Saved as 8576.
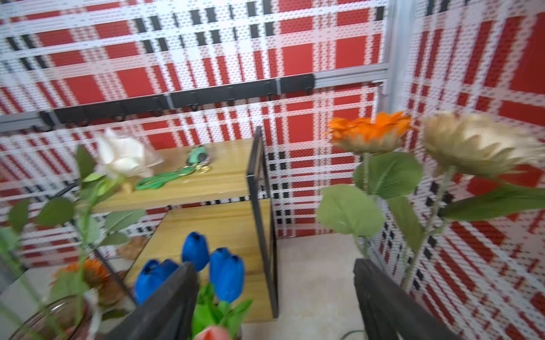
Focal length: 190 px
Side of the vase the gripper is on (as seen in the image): right
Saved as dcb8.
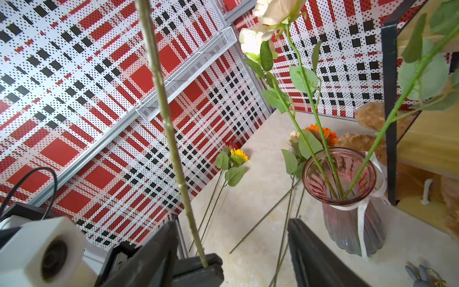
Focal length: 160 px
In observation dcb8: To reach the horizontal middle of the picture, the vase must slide left.
